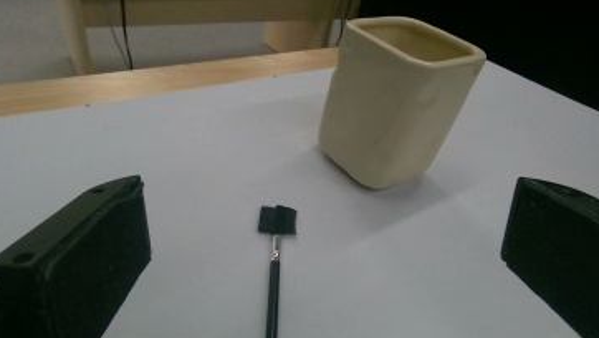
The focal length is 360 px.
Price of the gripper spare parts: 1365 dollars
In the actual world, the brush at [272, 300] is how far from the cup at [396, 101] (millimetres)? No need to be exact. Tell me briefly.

Looks like 145 millimeters.

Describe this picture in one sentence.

A cream-coloured cup-like container and a thin black tool with a dark, wide tip are on a pale tabletop, with black gripper fingers at either side.

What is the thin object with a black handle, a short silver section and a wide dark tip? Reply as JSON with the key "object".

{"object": "brush"}

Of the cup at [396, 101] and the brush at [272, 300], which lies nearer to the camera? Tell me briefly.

the brush

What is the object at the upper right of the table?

A cream-coloured cup or pot

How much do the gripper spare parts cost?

The gripper spare parts cost 1365 dollars.

